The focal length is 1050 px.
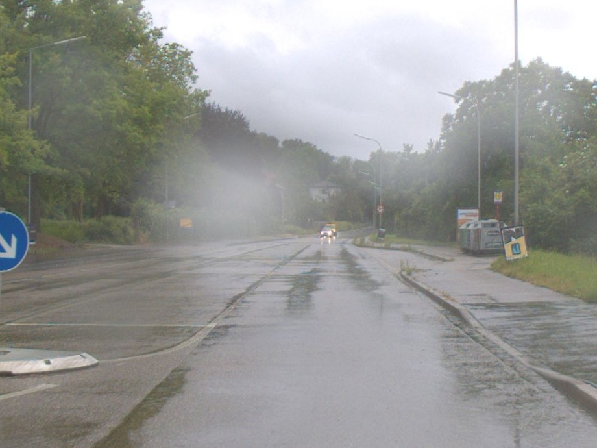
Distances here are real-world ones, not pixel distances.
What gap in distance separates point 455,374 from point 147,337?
3206 mm

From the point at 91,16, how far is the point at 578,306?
37.9m

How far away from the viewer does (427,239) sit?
7632 cm

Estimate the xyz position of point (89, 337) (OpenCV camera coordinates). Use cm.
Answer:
(-266, 138, 1348)

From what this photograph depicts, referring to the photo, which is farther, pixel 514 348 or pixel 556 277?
pixel 556 277

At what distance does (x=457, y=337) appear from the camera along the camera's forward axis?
1378 cm

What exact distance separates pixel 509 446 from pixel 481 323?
820 cm

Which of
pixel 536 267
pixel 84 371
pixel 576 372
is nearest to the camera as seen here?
pixel 576 372

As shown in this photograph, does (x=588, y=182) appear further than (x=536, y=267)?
Yes

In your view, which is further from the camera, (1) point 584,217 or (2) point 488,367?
(1) point 584,217

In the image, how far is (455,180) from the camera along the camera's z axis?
2832 inches

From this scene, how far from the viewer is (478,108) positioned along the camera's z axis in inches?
2896

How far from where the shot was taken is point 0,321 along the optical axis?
1567cm

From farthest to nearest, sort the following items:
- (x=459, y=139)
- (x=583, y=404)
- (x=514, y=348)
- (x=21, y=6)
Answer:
(x=459, y=139)
(x=21, y=6)
(x=514, y=348)
(x=583, y=404)

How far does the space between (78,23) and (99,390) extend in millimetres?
41359

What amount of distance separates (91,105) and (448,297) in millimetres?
33063

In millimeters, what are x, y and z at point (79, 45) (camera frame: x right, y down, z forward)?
(-10287, -8009, 49751)

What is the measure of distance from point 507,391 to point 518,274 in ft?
53.6

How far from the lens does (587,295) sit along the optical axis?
1787 centimetres

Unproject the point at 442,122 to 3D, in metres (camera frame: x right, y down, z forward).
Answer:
(10.38, -6.99, 75.19)

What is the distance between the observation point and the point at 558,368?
411 inches

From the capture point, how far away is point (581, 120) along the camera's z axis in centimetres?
6801

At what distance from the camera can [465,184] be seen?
72425 millimetres
